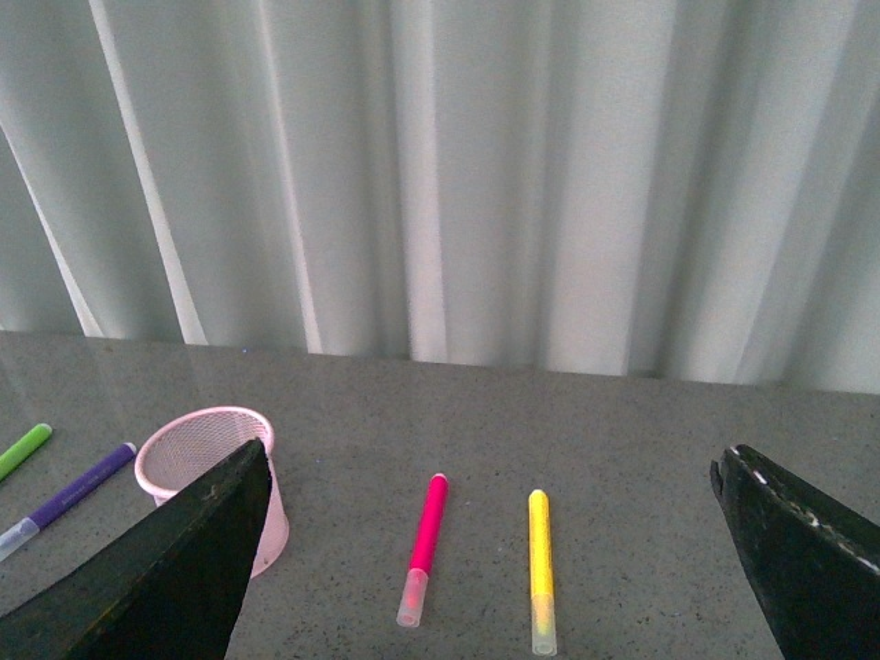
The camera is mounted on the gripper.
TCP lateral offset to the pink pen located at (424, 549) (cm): left by 2.0
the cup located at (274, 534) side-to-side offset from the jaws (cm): left by 13.3
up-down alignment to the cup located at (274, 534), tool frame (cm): down by 26.3
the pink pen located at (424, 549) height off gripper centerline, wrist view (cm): down by 27.1
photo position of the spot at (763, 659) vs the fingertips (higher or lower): lower
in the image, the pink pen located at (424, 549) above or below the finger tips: below
